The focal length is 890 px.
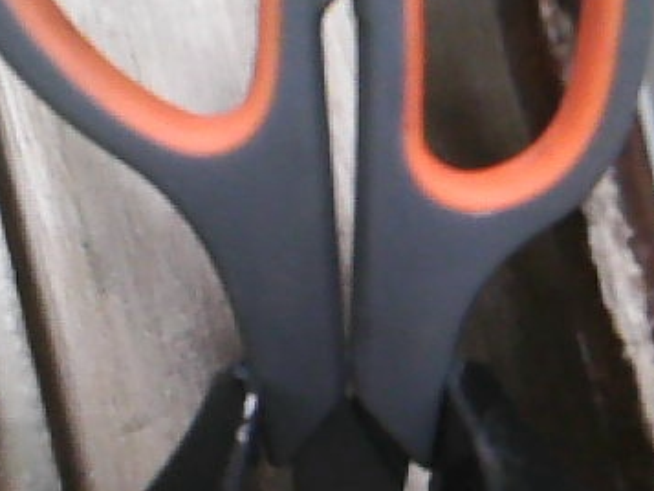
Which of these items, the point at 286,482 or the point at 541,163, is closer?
the point at 541,163

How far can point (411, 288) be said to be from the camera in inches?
3.94

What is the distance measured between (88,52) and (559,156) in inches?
2.03

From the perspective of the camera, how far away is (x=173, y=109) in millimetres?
91

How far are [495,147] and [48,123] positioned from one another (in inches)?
3.04

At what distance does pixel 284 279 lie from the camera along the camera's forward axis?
9.8cm

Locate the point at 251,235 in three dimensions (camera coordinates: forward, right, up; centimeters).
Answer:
(9.5, -0.8, 0.1)

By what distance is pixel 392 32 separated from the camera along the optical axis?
88 millimetres

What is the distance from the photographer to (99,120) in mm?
88

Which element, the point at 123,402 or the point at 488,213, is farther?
the point at 123,402

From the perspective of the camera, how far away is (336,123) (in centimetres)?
14.9

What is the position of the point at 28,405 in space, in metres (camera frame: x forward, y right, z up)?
(0.126, -0.041, -0.022)

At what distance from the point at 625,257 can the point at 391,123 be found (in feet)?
0.134

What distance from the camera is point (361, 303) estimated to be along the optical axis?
0.102 meters

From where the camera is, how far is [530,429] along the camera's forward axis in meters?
0.098

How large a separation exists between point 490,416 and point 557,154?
0.097ft

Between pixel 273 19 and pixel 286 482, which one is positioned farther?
pixel 286 482

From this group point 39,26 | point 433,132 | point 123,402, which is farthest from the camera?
point 123,402

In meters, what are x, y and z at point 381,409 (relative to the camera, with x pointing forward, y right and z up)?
(0.105, 0.006, -0.019)

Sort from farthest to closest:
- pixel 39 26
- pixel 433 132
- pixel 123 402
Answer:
pixel 123 402
pixel 433 132
pixel 39 26

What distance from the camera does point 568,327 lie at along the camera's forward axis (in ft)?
0.410

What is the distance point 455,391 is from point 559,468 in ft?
0.057

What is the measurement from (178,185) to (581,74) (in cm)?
4.6
